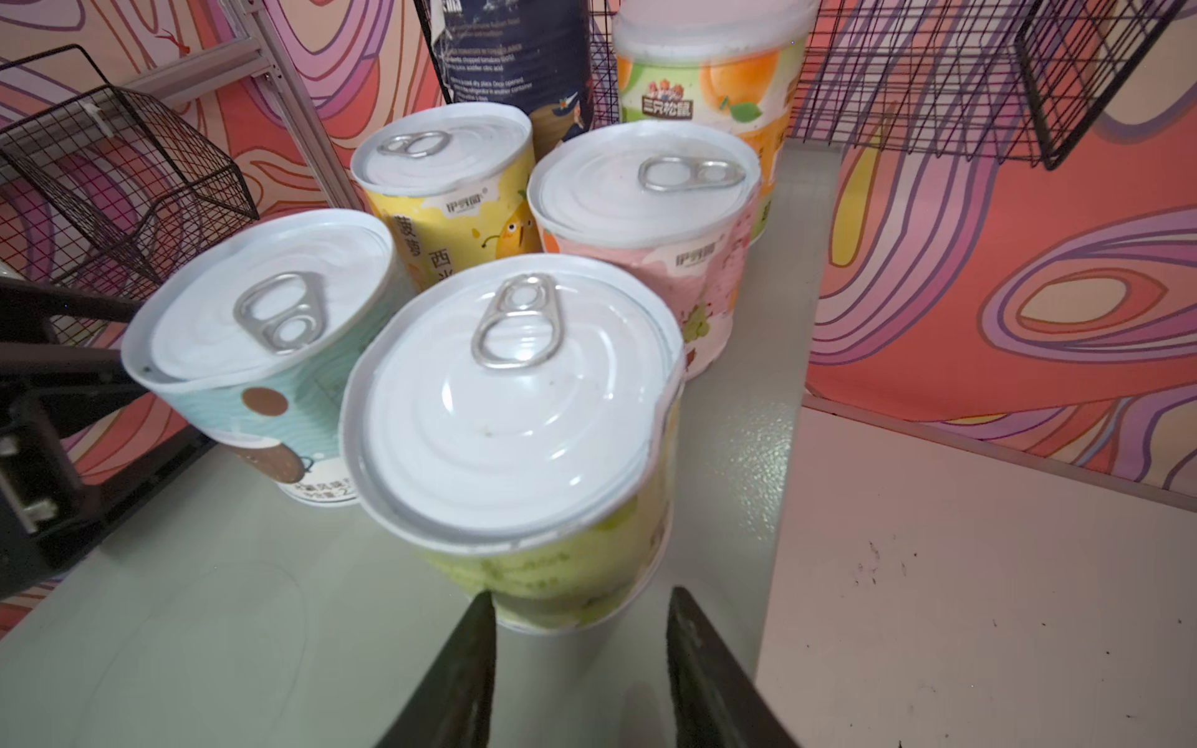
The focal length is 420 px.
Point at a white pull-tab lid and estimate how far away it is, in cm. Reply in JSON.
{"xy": [638, 185], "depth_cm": 13.8}
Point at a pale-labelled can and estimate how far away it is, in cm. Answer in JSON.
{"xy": [251, 333], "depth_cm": 11.3}
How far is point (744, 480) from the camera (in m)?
0.135
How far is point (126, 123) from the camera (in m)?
0.464
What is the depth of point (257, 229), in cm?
14.7
